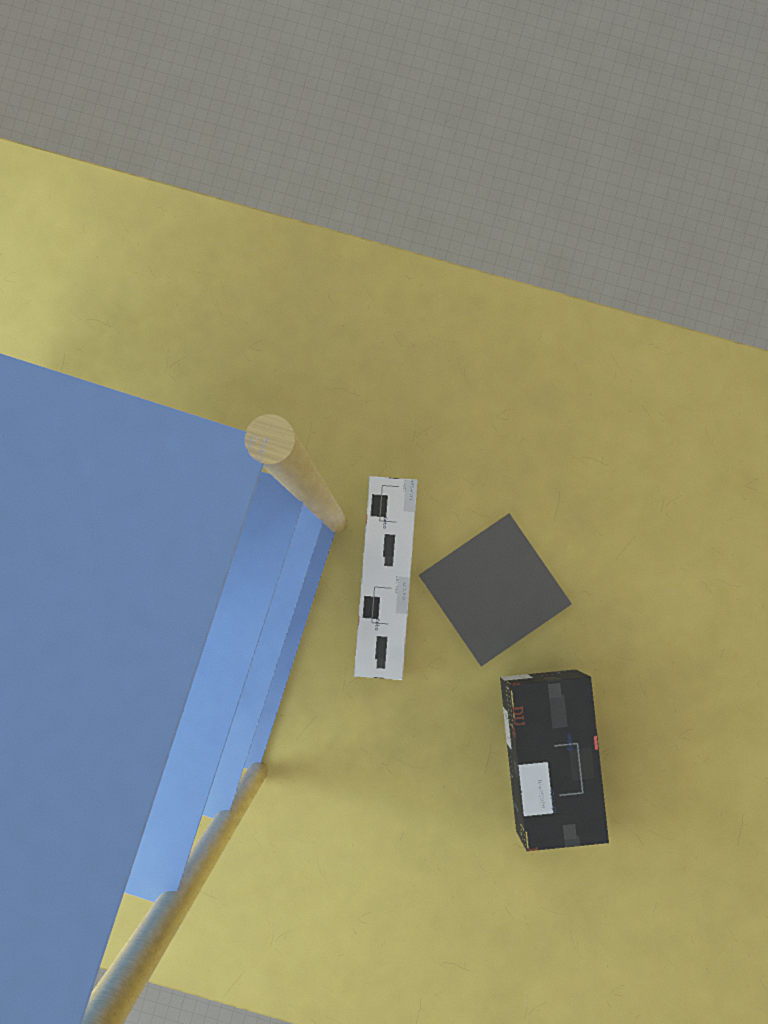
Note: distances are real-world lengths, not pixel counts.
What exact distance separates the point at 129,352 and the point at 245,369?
4.38 inches

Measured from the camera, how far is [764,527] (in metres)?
1.14

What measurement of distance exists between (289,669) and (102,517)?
0.70 meters

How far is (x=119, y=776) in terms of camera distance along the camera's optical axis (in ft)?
1.44

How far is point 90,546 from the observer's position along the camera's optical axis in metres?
0.44

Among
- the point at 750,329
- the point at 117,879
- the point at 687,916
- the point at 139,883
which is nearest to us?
the point at 117,879

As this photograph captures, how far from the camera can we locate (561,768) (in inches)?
41.24

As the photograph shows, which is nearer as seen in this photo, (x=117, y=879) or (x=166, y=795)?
(x=117, y=879)

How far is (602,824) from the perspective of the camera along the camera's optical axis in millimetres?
1045

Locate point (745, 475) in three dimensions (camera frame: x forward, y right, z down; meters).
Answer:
(1.146, 0.342, -0.034)

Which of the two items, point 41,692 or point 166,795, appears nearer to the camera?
point 41,692

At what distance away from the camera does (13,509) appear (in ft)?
1.45

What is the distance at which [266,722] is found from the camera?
1.13 metres

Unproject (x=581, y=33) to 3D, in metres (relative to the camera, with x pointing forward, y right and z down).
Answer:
(1.904, 0.310, -0.751)

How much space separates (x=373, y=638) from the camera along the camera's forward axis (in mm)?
1101

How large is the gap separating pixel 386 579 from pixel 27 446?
2.226ft

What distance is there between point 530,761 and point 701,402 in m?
0.38
